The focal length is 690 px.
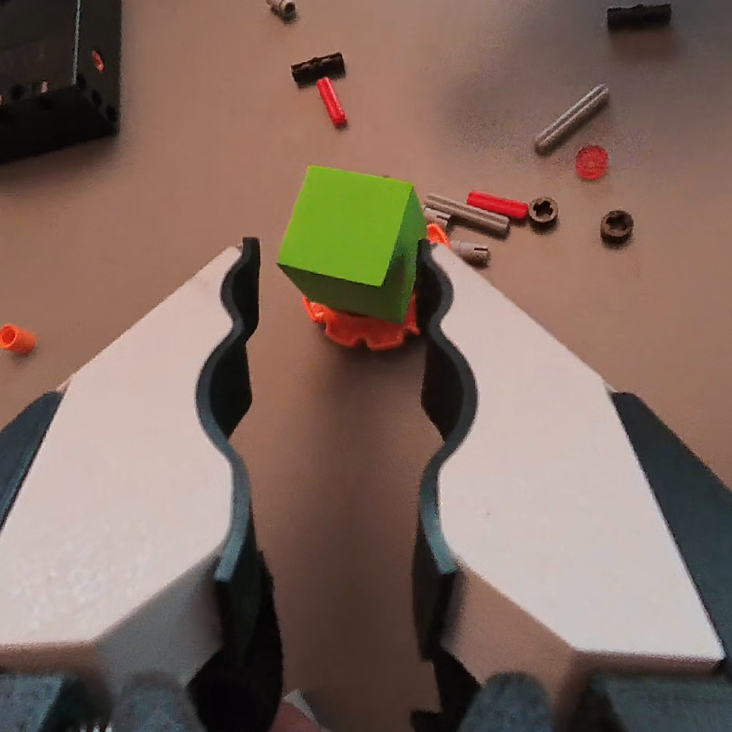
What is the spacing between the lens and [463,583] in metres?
0.071

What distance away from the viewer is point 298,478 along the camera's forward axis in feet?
0.574

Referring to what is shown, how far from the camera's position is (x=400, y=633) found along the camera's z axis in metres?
0.160

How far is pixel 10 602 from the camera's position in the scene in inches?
2.63

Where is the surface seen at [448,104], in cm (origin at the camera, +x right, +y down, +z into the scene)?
(2.3, -7.6, 19.3)

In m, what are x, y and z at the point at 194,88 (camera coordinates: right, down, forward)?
(-0.057, -0.092, 0.216)

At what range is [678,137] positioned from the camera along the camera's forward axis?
0.575ft

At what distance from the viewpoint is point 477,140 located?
18.8cm

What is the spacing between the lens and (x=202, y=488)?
7.9 cm

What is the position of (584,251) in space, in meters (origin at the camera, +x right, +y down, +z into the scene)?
(0.054, -0.030, 0.173)

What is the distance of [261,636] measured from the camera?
0.542ft

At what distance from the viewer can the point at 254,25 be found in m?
0.217
